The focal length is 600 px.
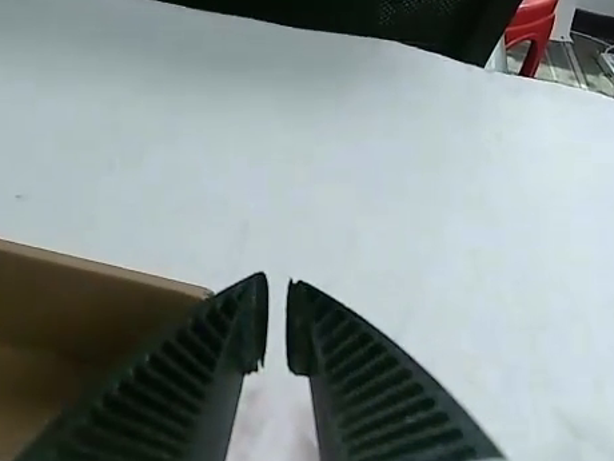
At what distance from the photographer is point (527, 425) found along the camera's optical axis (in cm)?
22.6

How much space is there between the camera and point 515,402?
232 millimetres

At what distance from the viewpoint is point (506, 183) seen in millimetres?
323

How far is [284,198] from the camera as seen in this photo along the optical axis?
0.284 metres

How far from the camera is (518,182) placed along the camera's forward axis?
325 millimetres

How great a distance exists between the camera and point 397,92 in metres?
0.363

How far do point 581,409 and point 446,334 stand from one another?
57 mm

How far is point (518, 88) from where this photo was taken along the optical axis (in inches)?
15.41

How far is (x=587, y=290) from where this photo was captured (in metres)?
0.280

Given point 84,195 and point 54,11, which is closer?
point 84,195

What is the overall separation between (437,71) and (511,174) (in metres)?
0.097

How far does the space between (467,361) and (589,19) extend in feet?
5.821

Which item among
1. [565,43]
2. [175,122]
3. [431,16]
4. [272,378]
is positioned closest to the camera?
[272,378]

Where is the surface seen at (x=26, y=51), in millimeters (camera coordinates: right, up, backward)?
(-151, 96, -324)

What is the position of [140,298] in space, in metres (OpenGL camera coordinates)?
(-0.047, -0.019, -0.170)

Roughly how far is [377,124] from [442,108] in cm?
4.9

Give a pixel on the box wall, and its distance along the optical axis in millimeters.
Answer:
(26, 274), 175 millimeters

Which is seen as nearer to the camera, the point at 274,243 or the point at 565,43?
the point at 274,243
